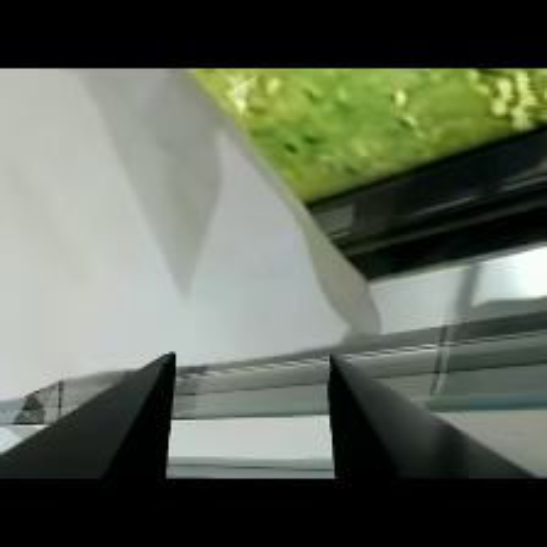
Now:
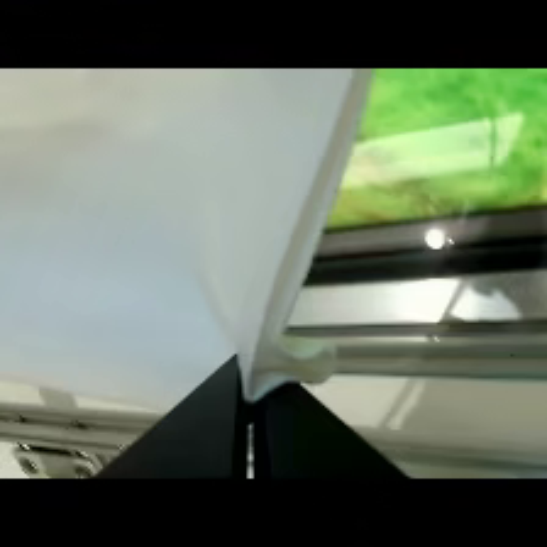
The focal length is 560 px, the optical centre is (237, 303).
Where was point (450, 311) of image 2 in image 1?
[470, 302]
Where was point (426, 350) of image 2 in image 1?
[449, 354]
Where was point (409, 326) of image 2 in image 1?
[412, 327]
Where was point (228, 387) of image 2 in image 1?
on the gripper
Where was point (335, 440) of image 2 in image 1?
on the gripper
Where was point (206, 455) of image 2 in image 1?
on the gripper
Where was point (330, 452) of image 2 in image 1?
on the gripper
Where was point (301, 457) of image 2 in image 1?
on the gripper
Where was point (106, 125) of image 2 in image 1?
out of view
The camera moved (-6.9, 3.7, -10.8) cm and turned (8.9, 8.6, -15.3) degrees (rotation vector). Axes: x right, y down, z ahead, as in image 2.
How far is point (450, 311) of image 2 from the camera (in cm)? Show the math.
Match in image 1: (470, 302)
Lens distortion: small
Without the rotation = (470, 302) rotated by (-8.9, -8.6, 15.3) degrees = (362, 436)
Shift in y = 436 - 311 = 125 px
Pixels from centre = 436 - 303 = 133 px
Depth = (focal length * move down - pixels from centre * move ahead) / shift = (560 * 3.7 - 133 * (-10.8)) / 125 = (2072 - (-1436.4)) / 125 = 3508.4 / 125 = 28.1 cm
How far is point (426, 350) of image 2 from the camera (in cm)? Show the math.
Match in image 1: (449, 354)
Lens distortion: small
Without the rotation = (449, 354) rotated by (-8.9, -8.6, 15.3) degrees = (332, 482)
Shift in y = 482 - 350 = 132 px
Pixels from centre = 482 - 303 = 179 px
Depth = (focal length * move down - pixels from centre * move ahead) / shift = (560 * 3.7 - 179 * (-10.8)) / 132 = (2072 - (-1933.2)) / 132 = 4005.2 / 132 = 30.3 cm
